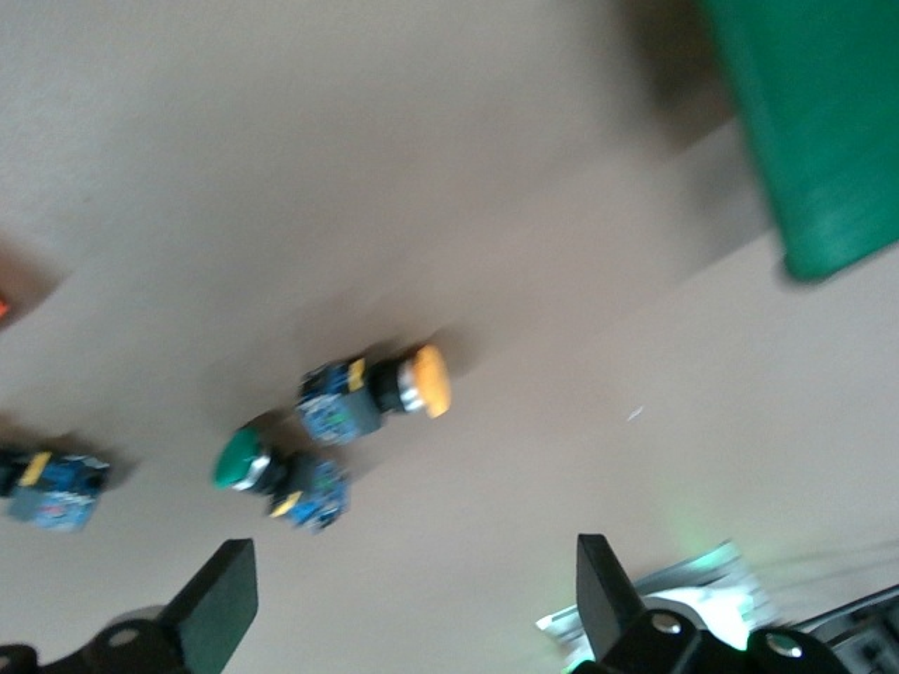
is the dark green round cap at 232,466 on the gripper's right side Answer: no
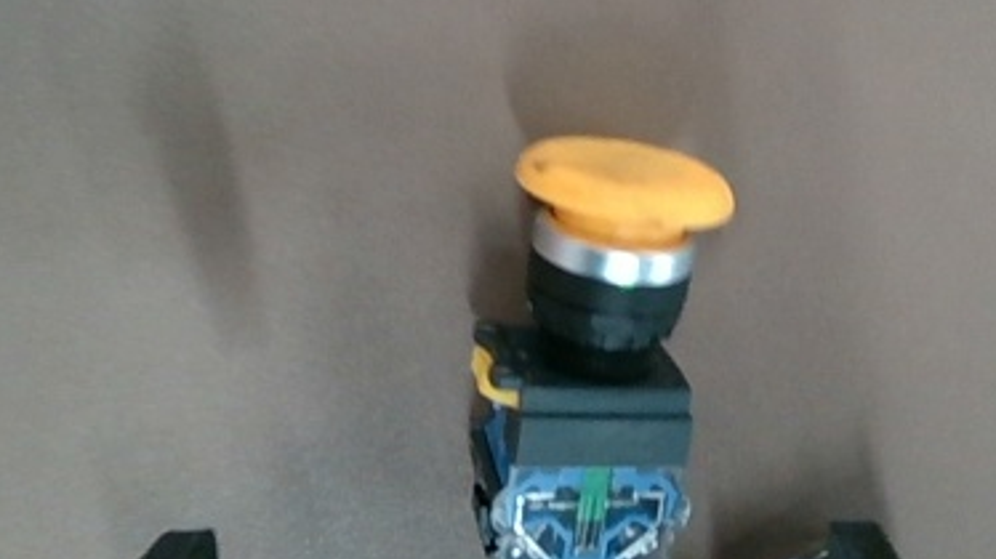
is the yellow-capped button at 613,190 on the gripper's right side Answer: yes
